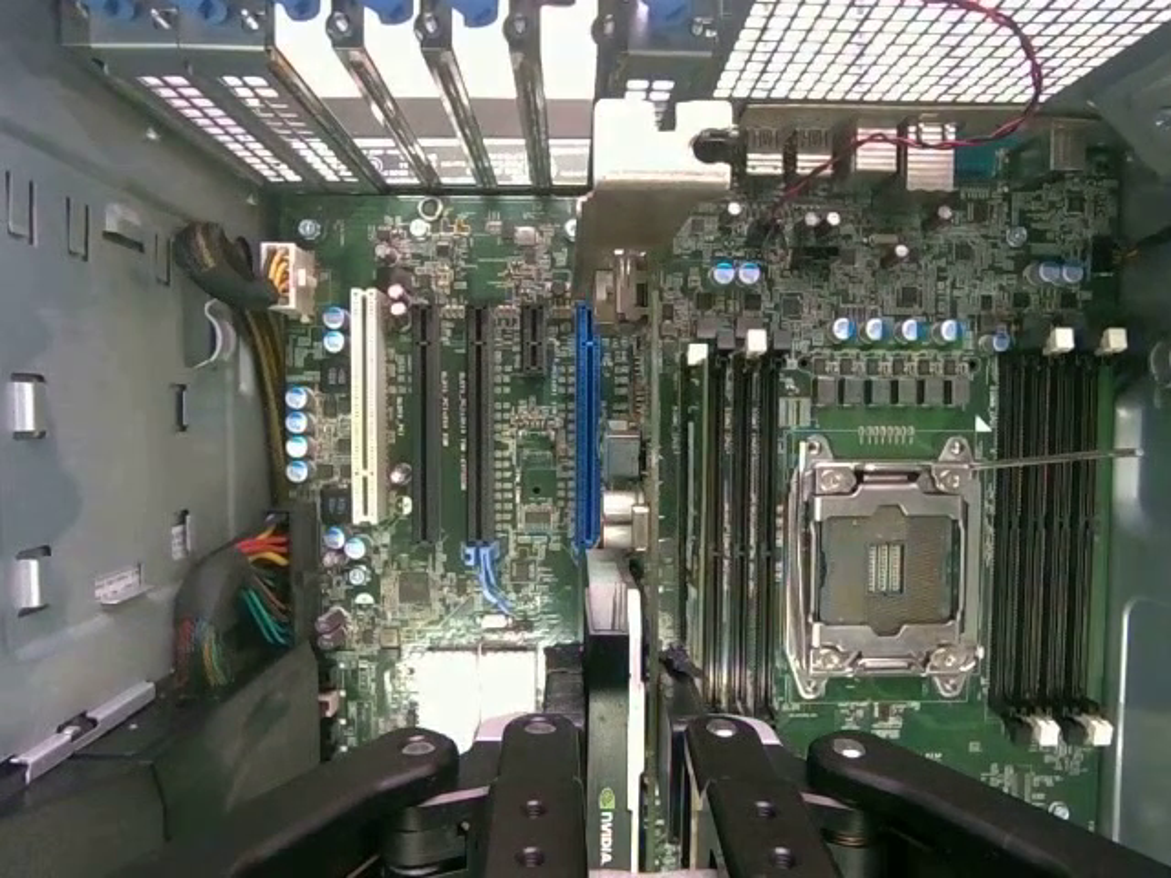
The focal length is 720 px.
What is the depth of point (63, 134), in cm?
16.5
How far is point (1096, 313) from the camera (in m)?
0.276
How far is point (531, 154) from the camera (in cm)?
23.7
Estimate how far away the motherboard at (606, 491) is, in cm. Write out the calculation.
True size ≈ 31.5 cm
Edges: (293, 491), (1107, 491)
Size in pixels = 1107 − 293 = 814 px
Depth = focal length × true size / size in pixels = 720 × 31.5 / 814 = 27.9 cm
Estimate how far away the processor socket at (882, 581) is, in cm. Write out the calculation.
True size ≈ 8.2 cm
Edges: (881, 461), (884, 673)
Size in pixels = √((884 − 881)² + (673 − 461)²) = 212 px
Depth = focal length × true size / size in pixels = 720 × 8.2 / 212 = 27.8 cm
